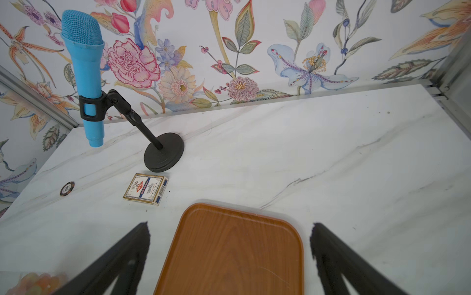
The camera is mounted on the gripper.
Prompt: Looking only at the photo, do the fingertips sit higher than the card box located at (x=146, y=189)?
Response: No

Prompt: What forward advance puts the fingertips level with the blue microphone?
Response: 21.5 centimeters

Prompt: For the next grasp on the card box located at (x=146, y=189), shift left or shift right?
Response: Left

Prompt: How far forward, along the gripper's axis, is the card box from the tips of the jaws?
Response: 22.9 centimeters

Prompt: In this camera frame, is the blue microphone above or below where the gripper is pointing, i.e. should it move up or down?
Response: Up

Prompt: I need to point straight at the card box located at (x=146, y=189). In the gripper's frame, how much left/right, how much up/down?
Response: Left: 19.6 centimeters, down: 17.4 centimeters

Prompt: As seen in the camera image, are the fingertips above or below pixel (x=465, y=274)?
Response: Above

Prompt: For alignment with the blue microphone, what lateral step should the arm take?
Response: Left: 23.5 centimeters

